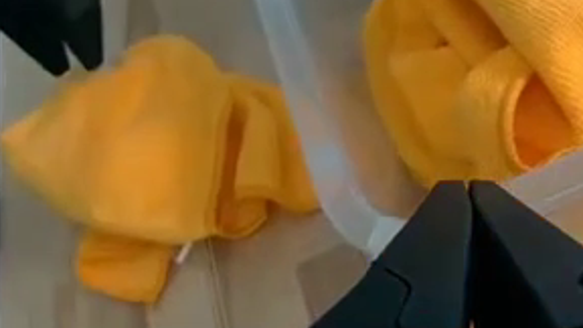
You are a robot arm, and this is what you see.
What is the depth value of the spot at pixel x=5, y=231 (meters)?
0.472 meters
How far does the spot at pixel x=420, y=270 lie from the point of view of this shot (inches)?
2.9 inches
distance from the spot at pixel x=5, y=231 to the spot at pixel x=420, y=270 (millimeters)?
446 millimeters
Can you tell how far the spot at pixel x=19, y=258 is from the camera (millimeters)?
458 millimeters
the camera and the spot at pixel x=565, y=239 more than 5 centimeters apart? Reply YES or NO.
YES
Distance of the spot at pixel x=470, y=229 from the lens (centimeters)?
8.4 centimeters
